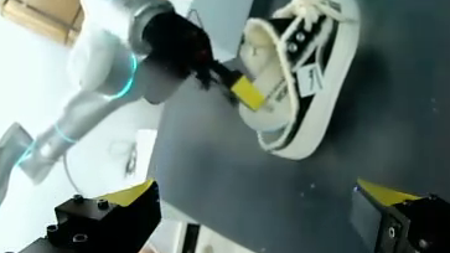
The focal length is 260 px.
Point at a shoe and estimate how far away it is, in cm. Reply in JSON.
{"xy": [296, 53], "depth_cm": 29.0}
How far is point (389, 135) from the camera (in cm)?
24.8
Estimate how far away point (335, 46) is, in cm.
31.1
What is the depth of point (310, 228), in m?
0.277
